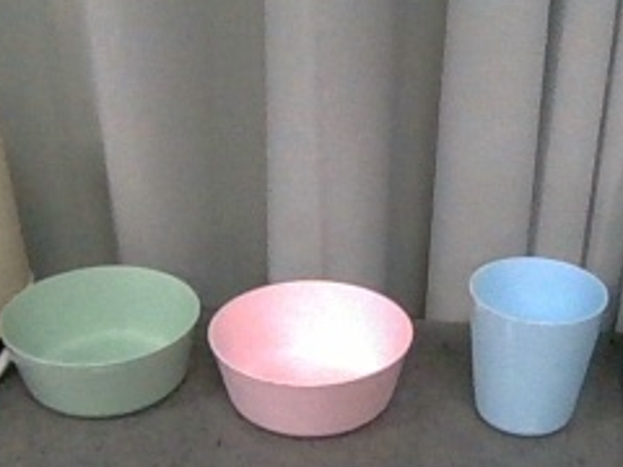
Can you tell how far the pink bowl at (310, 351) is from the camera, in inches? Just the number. 24.9
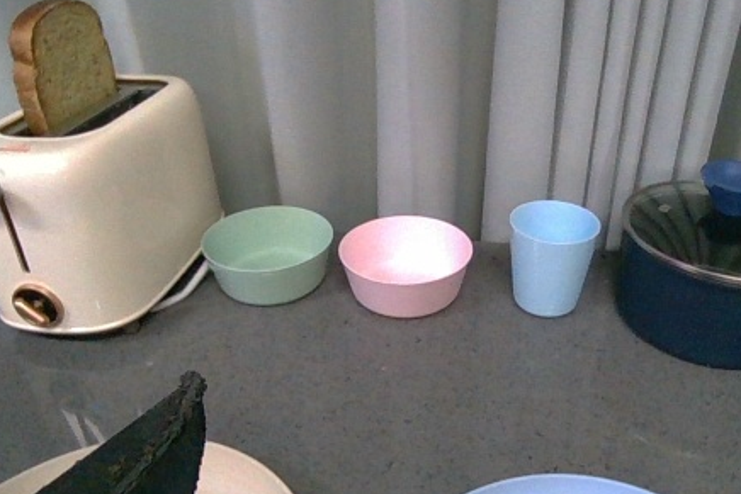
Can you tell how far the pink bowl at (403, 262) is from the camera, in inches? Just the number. 24.9
